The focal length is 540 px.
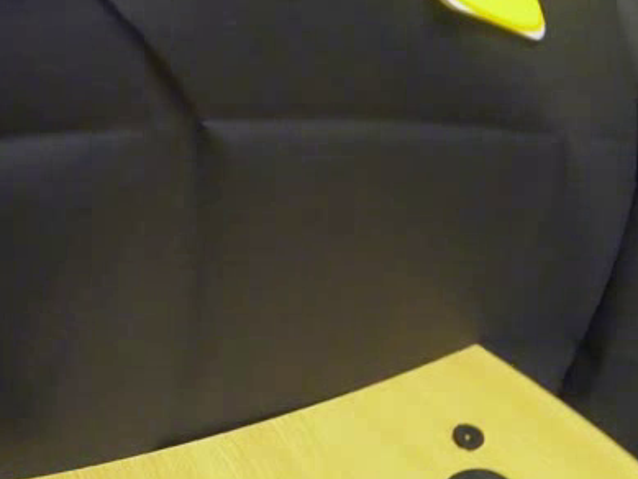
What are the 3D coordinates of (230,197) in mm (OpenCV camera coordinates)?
(-42, -23, 253)

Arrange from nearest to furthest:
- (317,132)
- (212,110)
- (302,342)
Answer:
(212,110)
(317,132)
(302,342)

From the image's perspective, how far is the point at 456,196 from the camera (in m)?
0.365

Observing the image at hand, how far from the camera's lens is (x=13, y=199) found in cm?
19.0

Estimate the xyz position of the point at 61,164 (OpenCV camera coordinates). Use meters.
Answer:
(-0.104, -0.038, 0.198)

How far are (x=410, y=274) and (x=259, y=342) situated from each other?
0.408 feet

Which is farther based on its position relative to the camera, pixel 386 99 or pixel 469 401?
pixel 469 401

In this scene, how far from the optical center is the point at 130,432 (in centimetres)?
28.4

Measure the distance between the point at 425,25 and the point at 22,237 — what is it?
26.1 cm

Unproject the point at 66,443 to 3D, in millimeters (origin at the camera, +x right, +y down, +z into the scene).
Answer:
(-140, 137, 260)

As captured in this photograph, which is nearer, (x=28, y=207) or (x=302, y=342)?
(x=28, y=207)

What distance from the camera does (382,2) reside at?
0.869 feet

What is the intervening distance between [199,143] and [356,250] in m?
0.130

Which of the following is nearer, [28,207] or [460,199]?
[28,207]

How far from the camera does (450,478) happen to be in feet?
1.026

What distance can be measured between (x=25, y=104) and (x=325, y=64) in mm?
147

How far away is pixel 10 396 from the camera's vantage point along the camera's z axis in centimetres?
22.4

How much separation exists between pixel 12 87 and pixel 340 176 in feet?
0.570

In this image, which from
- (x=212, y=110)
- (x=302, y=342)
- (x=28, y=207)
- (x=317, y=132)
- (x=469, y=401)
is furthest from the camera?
(x=469, y=401)

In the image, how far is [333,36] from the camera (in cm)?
25.4

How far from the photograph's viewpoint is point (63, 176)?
0.200 m

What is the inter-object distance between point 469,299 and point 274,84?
0.278 meters

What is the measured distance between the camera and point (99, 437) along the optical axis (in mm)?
271
